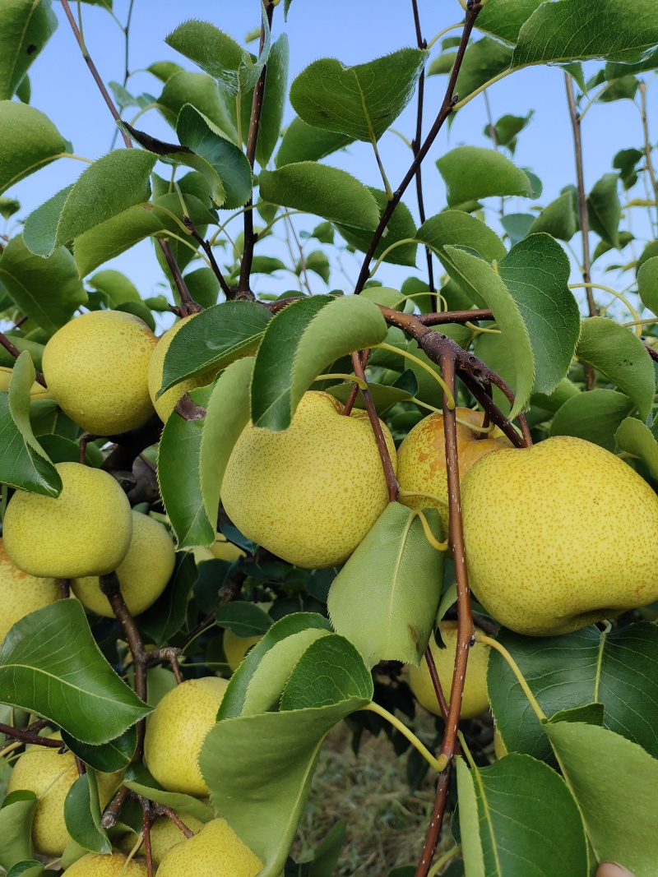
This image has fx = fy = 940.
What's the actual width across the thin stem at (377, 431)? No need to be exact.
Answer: about 4mm
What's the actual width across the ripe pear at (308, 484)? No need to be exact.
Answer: about 75mm
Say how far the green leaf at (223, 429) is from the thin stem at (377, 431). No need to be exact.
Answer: about 105mm
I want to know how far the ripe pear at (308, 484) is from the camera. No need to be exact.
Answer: about 416mm
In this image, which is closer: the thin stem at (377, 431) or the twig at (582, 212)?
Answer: the thin stem
